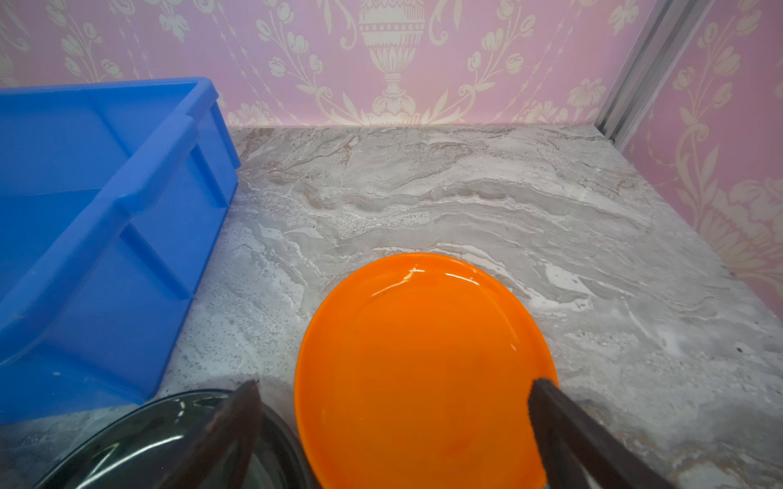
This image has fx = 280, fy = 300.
Question: If the gripper were to line up with the orange plate at pixel column 423, row 339, would it shift left or right?
A: right B: left
Answer: A

Question: With depth held fixed, what translation aligns the gripper with the black plate at pixel column 148, row 432?
A: 12.8 cm right / 6.3 cm down B: 12.8 cm left / 6.3 cm up C: 12.8 cm right / 6.3 cm up D: 12.8 cm left / 6.3 cm down
Answer: D

Question: Forward distance along the tool axis, fingertips to the black plate at pixel column 148, row 432?
A: 2.6 cm B: 1.5 cm
Answer: A

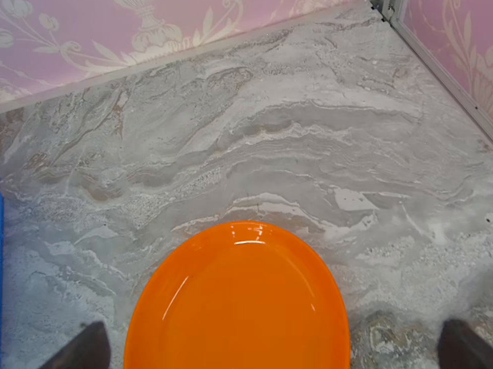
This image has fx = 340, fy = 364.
Question: If the gripper were to line up with the orange plate at pixel column 237, row 338, would it shift left or right?
A: right B: left
Answer: B

Question: Forward distance along the tool axis, fingertips to the orange plate at pixel column 237, row 338?
A: 2.1 cm B: 9.5 cm C: 4.5 cm
Answer: B

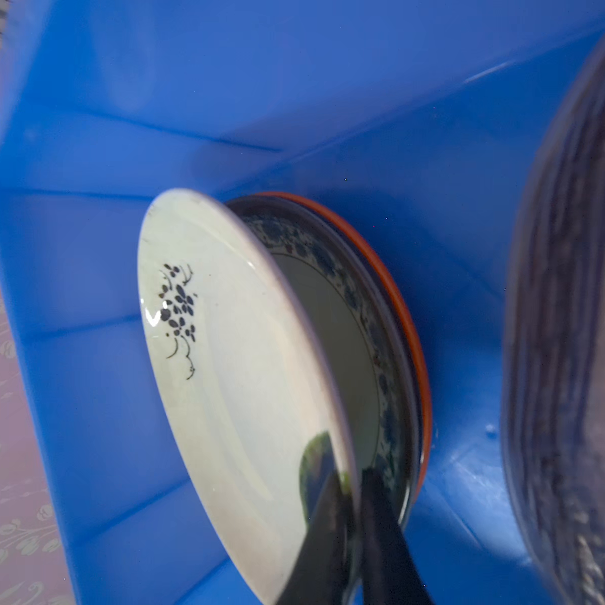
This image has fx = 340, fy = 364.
Question: If the gripper were to line up with the cream floral plate at pixel column 225, row 367, would it shift left or right?
A: left B: right
Answer: A

Question: Forward distance along the tool axis, fingertips to the teal-patterned plate at pixel column 367, row 324?
A: 3.3 cm B: 5.4 cm
Answer: A

